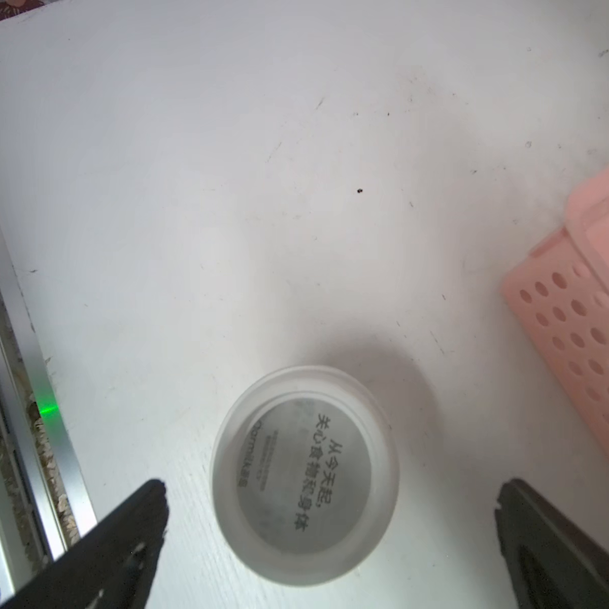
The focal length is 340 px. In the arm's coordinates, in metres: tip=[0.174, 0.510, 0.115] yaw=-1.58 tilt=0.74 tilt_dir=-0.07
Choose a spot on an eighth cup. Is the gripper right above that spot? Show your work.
Eighth cup: pixel (305, 474)
Spot straight below the gripper: (328, 477)
Error right in the image ~ -0.008 m
Error up in the image ~ 0.001 m
Image right, in the arm's axes = (cos(yaw), sin(yaw)) = (cos(-1.58), sin(-1.58)) = (-0.009, -1.000)
Image up, in the arm's axes = (-sin(yaw), cos(yaw)) = (1.000, -0.009)
Move = error right * image right + error up * image up = -0.008 * (-0.009, -1.000) + 0.001 * (1.000, -0.009) = (0.001, 0.008) m
Goal = tip + move = (0.174, 0.510) + (0.001, 0.008) = (0.175, 0.518) m
Distance to move = sqrt(0.001**2 + 0.008**2) = 0.008 m
Lined up (within 0.02 m)? 0.008 < 0.02, so yes
